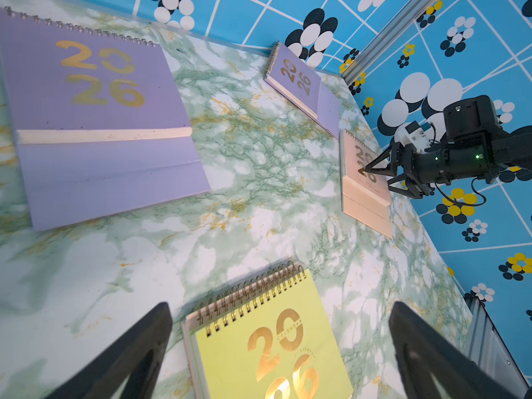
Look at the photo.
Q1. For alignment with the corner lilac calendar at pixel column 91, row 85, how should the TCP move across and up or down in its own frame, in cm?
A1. 19.5 centimetres left, then 7.2 centimetres up

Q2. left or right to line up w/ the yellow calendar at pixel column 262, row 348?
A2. Left

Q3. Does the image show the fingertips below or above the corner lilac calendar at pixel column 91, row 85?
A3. Below

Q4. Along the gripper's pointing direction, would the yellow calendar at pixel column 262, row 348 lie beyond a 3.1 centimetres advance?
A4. Yes

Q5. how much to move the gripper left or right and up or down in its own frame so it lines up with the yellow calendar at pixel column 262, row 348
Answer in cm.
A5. 1.4 centimetres left, then 14.3 centimetres down

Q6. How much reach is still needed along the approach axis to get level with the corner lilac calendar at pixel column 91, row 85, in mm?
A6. 193 millimetres

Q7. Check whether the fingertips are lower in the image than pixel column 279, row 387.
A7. No

